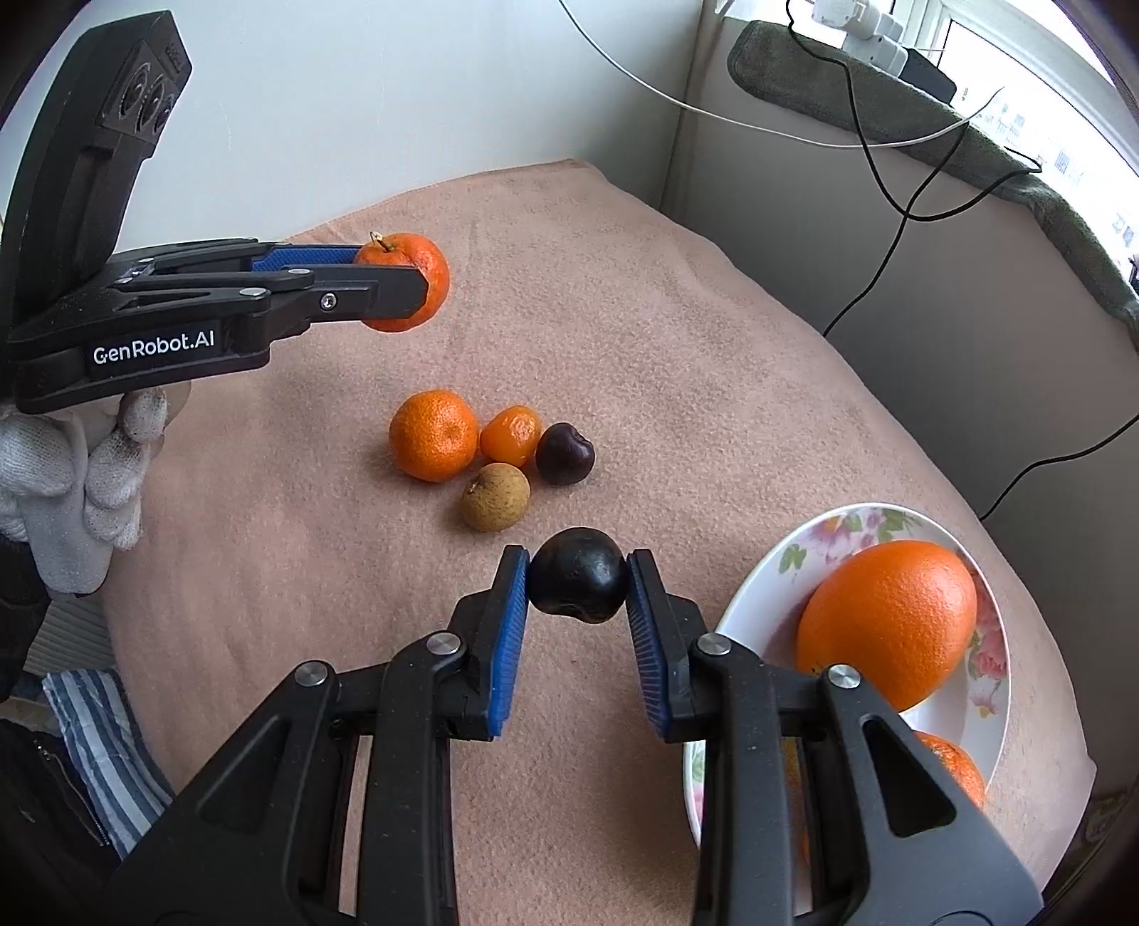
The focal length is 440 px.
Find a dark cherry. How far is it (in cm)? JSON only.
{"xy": [564, 453], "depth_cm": 17.3}
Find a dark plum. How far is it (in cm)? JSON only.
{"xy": [579, 575], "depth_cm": 10.6}
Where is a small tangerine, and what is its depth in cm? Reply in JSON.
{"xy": [511, 437], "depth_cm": 17.5}
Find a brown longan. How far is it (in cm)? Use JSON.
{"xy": [495, 497], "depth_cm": 15.6}
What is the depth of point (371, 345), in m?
0.213
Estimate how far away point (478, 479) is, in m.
0.161
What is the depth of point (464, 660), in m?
0.075
